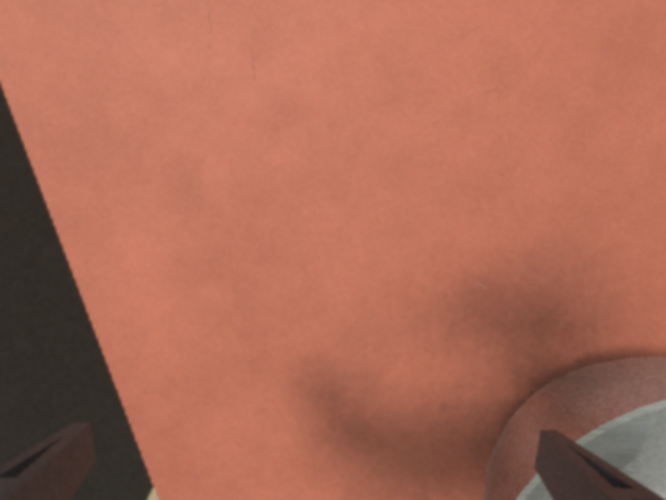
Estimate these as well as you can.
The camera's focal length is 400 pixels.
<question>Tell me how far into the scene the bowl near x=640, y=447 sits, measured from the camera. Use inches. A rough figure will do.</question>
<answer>roughly 8 inches</answer>
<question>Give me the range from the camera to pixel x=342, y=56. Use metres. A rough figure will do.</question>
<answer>roughly 0.16 metres</answer>
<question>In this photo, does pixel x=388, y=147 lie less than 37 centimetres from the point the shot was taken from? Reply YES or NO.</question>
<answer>YES</answer>
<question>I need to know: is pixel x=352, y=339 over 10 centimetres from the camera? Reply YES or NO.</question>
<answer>YES</answer>
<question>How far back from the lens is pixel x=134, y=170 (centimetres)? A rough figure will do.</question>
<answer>roughly 17 centimetres</answer>
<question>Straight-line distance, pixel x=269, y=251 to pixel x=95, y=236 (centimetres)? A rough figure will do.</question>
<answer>roughly 8 centimetres</answer>
